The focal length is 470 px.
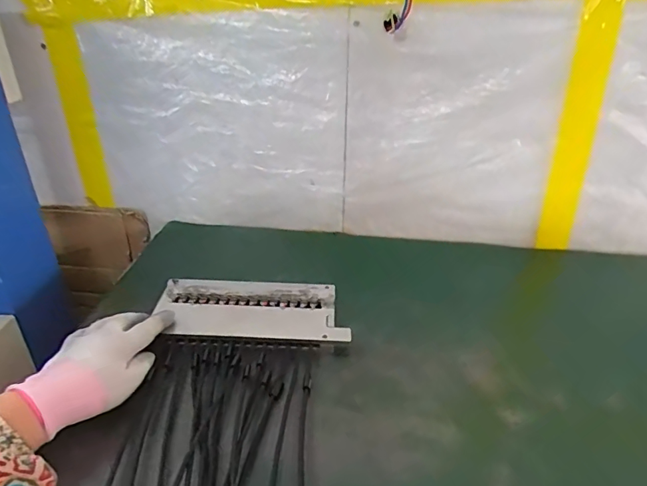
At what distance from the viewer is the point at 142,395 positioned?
433mm

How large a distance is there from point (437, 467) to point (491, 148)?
404 mm

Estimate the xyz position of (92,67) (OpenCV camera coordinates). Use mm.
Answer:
(-315, -239, 640)

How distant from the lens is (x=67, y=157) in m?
0.77

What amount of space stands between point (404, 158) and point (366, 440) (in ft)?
1.19

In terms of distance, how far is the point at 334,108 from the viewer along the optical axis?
0.62 meters

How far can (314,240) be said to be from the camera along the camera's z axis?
2.329 ft

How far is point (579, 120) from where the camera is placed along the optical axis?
0.61 metres

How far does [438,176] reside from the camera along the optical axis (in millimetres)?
621

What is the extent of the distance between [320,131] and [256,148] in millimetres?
91

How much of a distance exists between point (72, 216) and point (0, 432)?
0.44 metres

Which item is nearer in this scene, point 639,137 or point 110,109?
point 639,137

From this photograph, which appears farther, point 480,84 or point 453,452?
point 480,84

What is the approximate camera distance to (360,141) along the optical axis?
62.9 cm

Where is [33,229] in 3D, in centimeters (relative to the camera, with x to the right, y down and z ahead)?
(-44.8, -2.1, 72.7)

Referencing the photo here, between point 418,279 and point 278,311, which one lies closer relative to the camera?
point 278,311

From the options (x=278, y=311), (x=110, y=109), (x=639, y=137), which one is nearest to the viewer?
(x=278, y=311)

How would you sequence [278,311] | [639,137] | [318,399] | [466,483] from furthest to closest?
[639,137] > [278,311] > [318,399] > [466,483]

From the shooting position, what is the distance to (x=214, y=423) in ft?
1.30

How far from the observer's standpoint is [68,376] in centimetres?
38.4

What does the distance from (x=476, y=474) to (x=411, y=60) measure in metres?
0.46

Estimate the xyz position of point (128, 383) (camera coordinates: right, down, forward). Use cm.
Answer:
(-17.5, 12.6, 42.2)

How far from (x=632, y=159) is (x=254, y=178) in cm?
51.5
